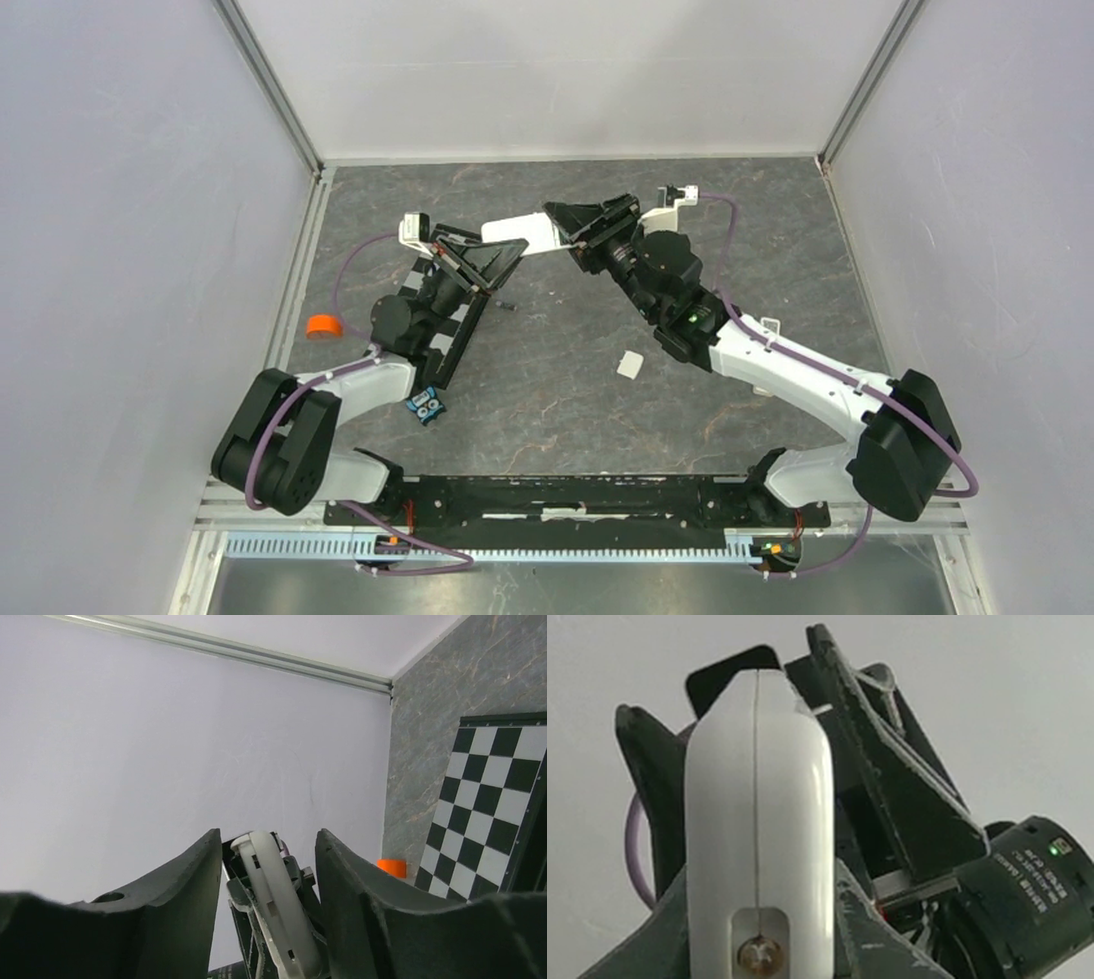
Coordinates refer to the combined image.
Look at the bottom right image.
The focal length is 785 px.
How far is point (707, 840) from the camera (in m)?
0.085
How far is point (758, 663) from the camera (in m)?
0.337
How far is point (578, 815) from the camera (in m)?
0.789
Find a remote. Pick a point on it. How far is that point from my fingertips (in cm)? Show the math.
Where the fingertips would meet: pixel (766, 876), depth ≈ 14.9 cm
Remote: pixel (758, 795), depth ≈ 8.4 cm
Ahead = object depth − fingertip depth = 8.4 − 14.9 = -6.5 cm
Right of the fingertips ≈ 0.0 cm
Down from the fingertips ≈ -1.7 cm
Straight-line distance = √(ahead² + right² + down²) = √((-6.5)² + 0.0² + (-1.7)²) = 6.7 cm
